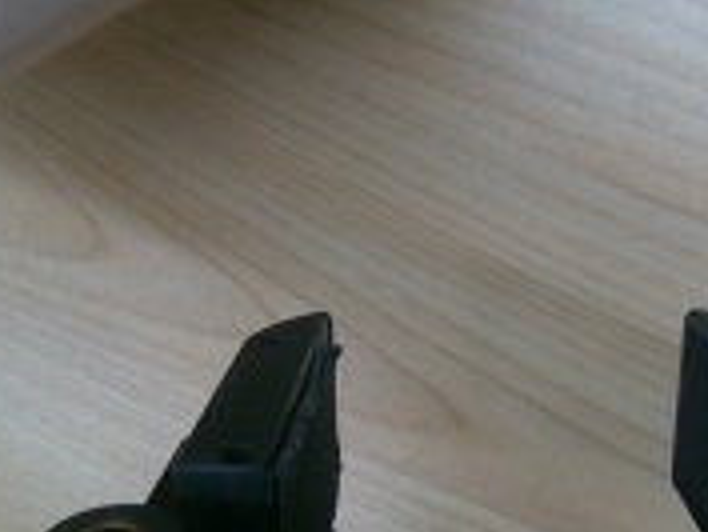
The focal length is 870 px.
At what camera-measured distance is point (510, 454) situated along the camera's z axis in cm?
16.2

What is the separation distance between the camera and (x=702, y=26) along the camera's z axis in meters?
0.164

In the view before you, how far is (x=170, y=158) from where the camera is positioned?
0.178m

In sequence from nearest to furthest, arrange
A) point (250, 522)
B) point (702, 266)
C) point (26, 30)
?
point (250, 522)
point (26, 30)
point (702, 266)

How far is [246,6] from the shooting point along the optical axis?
7.04 inches

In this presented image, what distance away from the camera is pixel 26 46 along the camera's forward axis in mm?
100

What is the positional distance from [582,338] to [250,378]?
90mm

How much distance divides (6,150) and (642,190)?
127 mm

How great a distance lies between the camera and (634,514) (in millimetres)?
157

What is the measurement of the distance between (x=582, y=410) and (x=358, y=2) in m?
0.091

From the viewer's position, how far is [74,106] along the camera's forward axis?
0.600ft

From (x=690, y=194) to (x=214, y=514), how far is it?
0.121 metres

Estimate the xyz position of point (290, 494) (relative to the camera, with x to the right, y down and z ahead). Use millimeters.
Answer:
(-5, 20, 75)

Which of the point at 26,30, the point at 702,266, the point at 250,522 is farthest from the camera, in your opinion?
the point at 702,266

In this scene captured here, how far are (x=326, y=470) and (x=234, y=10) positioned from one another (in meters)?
0.116

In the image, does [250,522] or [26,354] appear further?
[26,354]

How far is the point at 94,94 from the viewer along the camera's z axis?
0.182m

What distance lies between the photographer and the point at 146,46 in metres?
0.182

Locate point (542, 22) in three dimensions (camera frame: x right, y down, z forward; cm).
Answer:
(3.7, -4.7, 16.9)

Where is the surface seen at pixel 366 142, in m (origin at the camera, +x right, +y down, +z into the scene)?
(0.003, -0.024, 0.172)

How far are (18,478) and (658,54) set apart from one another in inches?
5.92

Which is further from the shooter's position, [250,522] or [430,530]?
[430,530]
